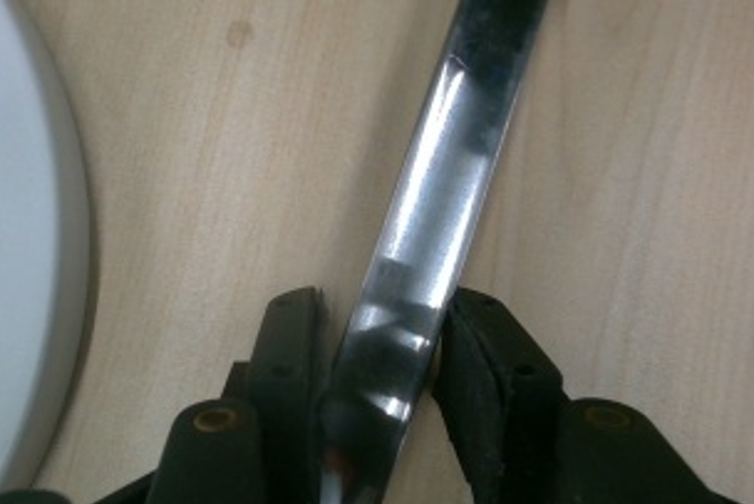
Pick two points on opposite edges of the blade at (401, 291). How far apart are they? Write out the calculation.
Real size ≈ 1.4 cm
Endpoints: (366, 280), (444, 305)
Size in pixels = √((444 - 366)² + (305 - 280)²) = 82 px
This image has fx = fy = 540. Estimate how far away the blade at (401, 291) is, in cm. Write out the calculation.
Depth = focal length × real size / size in pixels = 540 × 1.4 / 82 = 9.2 cm
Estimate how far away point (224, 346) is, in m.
0.115
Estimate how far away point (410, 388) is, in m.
0.088
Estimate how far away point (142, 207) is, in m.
0.117
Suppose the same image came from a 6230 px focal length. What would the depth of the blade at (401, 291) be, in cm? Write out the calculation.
Depth = focal length × real size / size in pixels = 6230 × 1.4 / 82 = 106.4 cm
